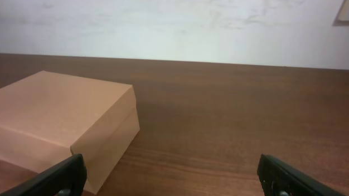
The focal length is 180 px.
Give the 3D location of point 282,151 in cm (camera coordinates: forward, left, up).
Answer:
(30.3, -18.1, -8.9)

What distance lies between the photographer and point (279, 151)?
11.89 inches

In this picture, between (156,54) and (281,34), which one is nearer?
(281,34)

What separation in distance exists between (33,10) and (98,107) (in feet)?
2.020

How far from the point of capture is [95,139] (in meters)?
0.221

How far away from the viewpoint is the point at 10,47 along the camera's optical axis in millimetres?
708

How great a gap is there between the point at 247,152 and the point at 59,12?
2.304 ft

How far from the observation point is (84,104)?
24.8cm

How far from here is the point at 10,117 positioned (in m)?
0.227

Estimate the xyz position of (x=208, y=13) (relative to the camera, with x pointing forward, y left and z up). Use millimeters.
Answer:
(528, -101, 250)

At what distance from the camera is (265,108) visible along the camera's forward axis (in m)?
0.400

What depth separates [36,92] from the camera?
0.276 m

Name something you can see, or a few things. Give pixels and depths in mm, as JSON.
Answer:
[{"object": "container", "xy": [63, 117], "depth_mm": 224}, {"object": "white wall", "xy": [175, 25], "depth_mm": 563}]

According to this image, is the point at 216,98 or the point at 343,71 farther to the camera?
the point at 343,71

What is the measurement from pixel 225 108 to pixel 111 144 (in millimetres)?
251

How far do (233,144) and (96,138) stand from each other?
8.80 inches

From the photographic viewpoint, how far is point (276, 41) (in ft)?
1.772

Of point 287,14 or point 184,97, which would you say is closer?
point 184,97
